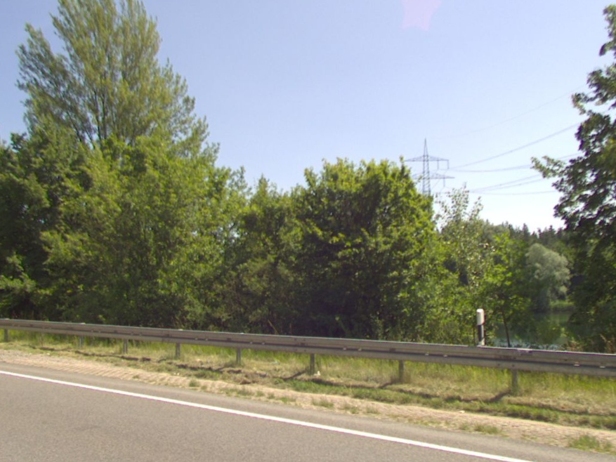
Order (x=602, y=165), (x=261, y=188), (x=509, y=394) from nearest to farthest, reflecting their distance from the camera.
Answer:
(x=509, y=394) < (x=602, y=165) < (x=261, y=188)

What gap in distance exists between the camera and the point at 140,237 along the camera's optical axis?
84.4 feet

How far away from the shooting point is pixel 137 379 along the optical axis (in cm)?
1154

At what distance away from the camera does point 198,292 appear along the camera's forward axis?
20660mm

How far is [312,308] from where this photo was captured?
17.4 metres

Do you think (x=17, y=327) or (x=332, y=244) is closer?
(x=332, y=244)

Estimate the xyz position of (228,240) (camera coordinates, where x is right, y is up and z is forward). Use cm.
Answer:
(-342, -41, 2689)

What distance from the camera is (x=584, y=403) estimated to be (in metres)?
8.87

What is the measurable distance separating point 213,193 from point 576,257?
44.2 ft

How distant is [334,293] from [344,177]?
341 centimetres

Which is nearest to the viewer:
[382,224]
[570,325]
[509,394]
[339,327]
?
[509,394]

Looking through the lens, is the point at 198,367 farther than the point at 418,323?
No

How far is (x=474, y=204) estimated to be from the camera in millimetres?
15611

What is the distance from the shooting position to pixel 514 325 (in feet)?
47.7

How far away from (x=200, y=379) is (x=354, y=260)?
6007 millimetres

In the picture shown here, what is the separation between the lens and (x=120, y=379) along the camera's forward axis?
37.7 feet

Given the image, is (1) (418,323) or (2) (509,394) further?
(1) (418,323)

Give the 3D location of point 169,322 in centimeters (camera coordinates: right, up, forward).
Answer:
(-480, -306, 2144)

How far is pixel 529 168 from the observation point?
55.9ft

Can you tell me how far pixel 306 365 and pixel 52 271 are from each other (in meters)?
18.3

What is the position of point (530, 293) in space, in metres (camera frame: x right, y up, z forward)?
(5.00, -1.38, 14.40)

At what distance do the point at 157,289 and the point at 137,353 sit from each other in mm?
4924

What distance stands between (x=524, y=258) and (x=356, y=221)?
5.02 meters
